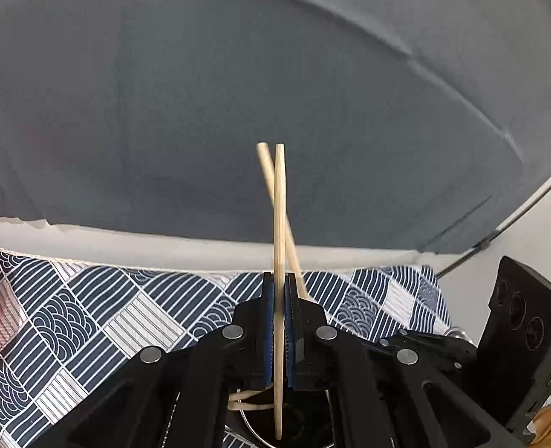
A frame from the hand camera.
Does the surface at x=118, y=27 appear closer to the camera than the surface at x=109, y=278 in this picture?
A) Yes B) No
A)
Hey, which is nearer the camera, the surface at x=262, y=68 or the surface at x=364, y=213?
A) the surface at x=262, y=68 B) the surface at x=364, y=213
A)
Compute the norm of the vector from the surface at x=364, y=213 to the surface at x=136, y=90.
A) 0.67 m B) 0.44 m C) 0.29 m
C)
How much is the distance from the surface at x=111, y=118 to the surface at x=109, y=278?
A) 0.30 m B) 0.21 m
B)
